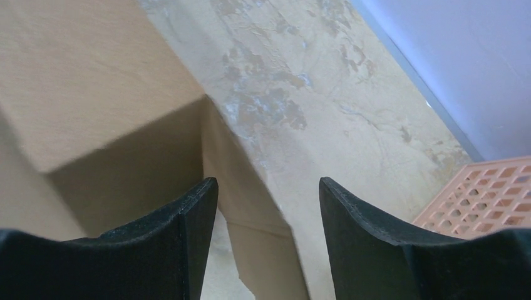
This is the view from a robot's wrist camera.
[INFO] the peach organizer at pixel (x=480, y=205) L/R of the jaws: right
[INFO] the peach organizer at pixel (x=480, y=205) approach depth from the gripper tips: 0.06m
